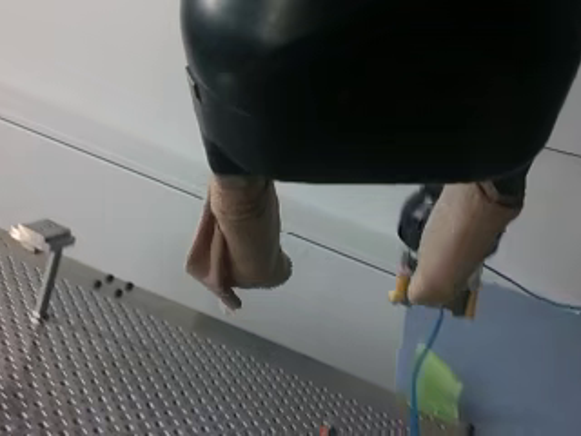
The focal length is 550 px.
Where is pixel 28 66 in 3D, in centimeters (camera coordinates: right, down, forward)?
(-63.6, -36.8, 139.8)

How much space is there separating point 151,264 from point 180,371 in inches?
25.02

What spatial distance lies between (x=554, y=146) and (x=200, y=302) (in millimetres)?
893

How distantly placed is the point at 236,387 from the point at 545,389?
1.761 ft

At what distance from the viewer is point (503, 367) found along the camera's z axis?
0.891 meters

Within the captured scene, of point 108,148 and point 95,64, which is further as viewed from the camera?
point 95,64

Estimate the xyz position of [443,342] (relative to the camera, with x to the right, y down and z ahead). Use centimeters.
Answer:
(25.9, 21.0, 91.4)

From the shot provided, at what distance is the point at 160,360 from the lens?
2.073 ft

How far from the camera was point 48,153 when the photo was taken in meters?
1.234

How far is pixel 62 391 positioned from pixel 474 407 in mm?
559

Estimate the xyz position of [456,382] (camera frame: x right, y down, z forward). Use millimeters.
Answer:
(233, 231, 758)

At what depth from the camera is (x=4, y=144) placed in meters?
1.248

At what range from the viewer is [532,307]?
1104 mm

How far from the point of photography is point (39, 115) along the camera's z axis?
132.0 centimetres

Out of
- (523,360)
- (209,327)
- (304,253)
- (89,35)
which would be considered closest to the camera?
(209,327)

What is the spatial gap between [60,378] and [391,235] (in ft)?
3.102

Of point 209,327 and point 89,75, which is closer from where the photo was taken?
point 209,327

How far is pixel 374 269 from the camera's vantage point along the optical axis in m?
1.158

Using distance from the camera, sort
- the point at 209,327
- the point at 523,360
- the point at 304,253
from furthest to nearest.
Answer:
the point at 304,253
the point at 523,360
the point at 209,327

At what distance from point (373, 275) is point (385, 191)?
26.7 cm

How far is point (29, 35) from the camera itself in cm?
138.1

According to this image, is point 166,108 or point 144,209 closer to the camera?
point 144,209

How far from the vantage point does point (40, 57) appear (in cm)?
138.8
